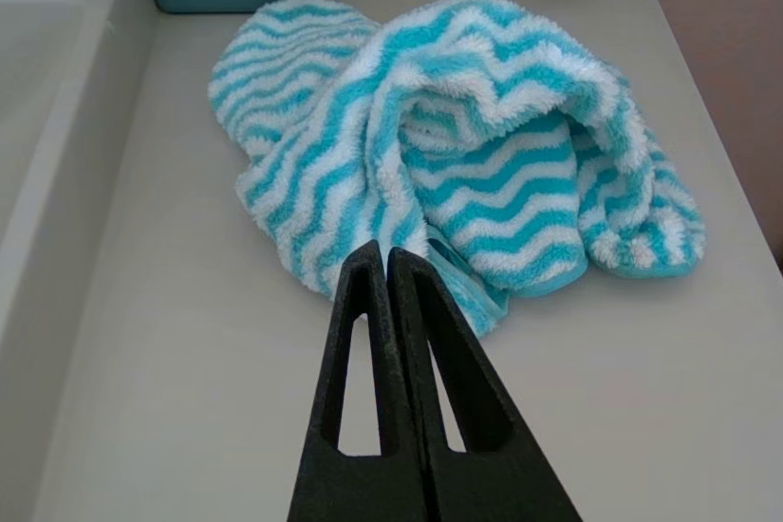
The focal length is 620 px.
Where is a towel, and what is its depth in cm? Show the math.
Pixel: (442, 136)
Opposite edges: (247, 209), (629, 92)
Size in the image = √((629 − 247)² + (209 − 92)²) = 400 px
Actual size ≈ 18.2 cm
Distance = focal length × actual size / size in the image = 620 × 18.2 / 400 = 28.2 cm
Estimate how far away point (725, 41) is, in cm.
47.5
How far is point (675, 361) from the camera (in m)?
0.29
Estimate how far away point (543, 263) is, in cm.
28.7
